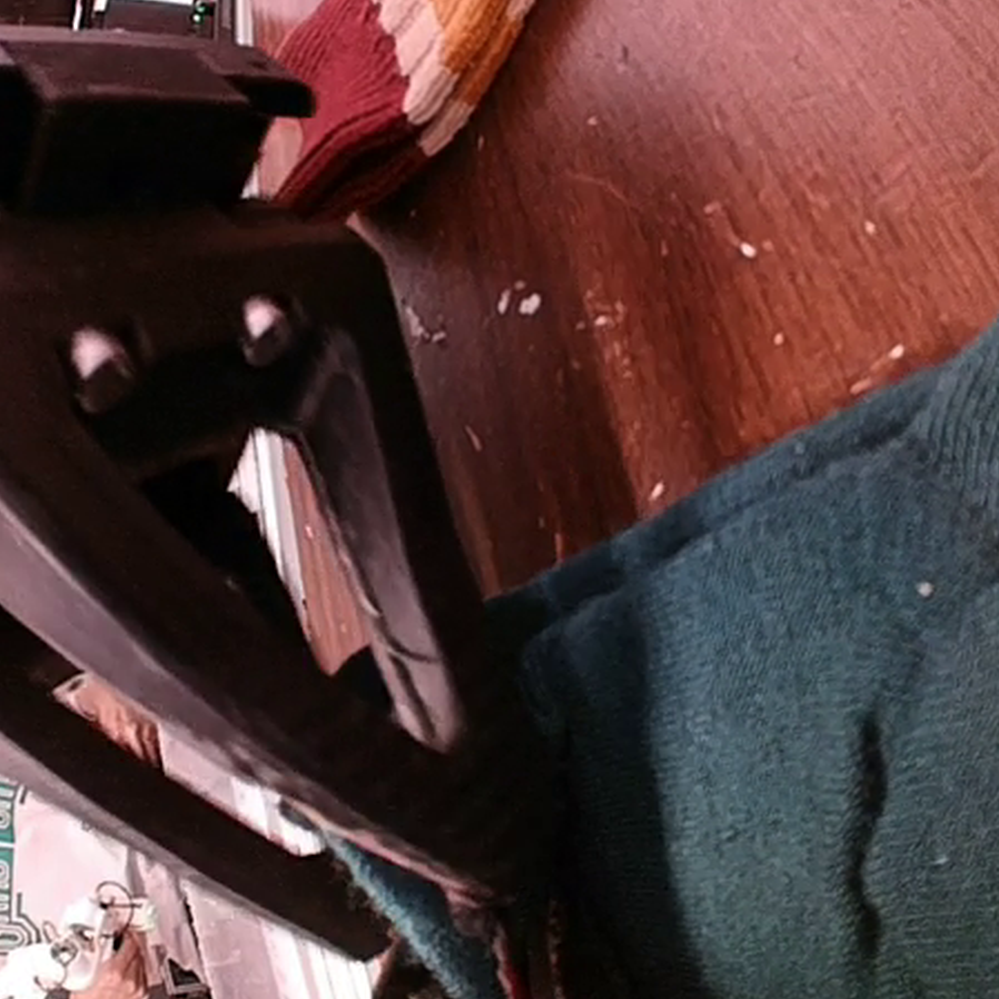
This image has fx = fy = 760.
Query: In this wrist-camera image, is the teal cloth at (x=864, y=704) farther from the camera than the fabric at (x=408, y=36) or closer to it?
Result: closer
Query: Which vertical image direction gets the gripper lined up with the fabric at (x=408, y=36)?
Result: up
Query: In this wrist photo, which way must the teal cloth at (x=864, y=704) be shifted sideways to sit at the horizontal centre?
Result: left
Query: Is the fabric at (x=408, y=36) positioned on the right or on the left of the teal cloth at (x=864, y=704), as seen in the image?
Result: left
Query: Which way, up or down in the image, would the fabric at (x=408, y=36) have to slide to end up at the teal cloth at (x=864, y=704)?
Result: down
